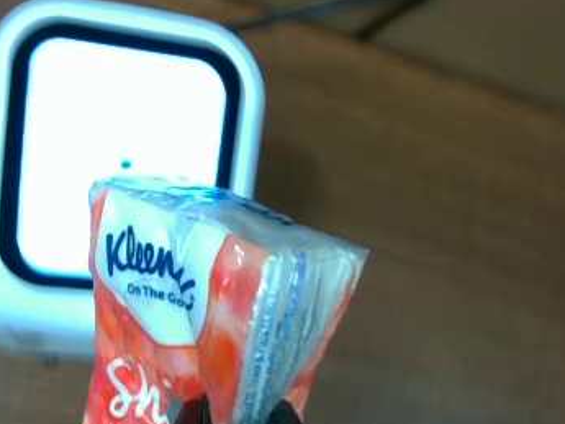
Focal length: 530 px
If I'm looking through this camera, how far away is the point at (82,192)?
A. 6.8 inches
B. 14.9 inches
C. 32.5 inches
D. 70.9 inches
A
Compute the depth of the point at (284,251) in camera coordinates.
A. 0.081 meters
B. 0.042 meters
A
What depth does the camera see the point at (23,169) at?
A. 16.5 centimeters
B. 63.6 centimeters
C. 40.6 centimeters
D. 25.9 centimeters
A
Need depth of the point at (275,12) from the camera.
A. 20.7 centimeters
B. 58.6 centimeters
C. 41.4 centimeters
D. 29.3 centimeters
D
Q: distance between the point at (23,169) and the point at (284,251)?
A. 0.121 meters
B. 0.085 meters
A
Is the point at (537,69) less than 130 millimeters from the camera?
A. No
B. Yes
A
